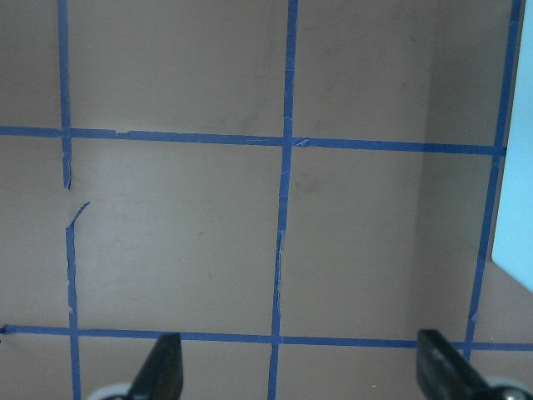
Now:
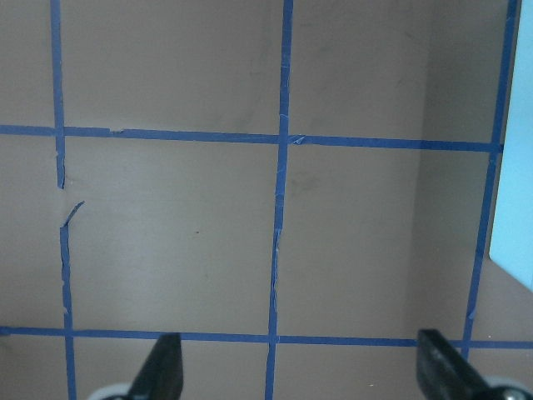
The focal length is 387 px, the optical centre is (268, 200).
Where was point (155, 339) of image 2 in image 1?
[155, 339]
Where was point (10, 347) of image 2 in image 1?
[16, 345]
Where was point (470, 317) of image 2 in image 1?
[473, 318]
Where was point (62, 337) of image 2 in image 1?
[68, 337]
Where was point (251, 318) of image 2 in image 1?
[255, 319]
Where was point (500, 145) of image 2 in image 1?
[503, 148]
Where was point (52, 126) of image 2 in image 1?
[59, 127]
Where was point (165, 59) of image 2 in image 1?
[171, 62]
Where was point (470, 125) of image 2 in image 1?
[473, 128]
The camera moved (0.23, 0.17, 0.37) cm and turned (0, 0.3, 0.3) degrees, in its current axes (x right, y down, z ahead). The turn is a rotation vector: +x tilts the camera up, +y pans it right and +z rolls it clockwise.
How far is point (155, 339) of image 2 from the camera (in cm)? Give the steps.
In image 1: (155, 339)
Lens distortion: small
With the camera's turn undone = (155, 339) rotated by (0, -0.3, -0.3) degrees = (154, 340)
Shift in x = 154 - 155 = -1 px, too small to triangulate
Estimated depth ≈ 47.5 cm
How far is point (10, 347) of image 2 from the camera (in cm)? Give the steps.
In image 1: (16, 345)
Lens distortion: small
With the camera's turn undone = (16, 345) rotated by (0, -0.3, -0.3) degrees = (14, 347)
Shift in x = 14 - 10 = 4 px, too small to triangulate
Estimated depth ≈ 47.6 cm
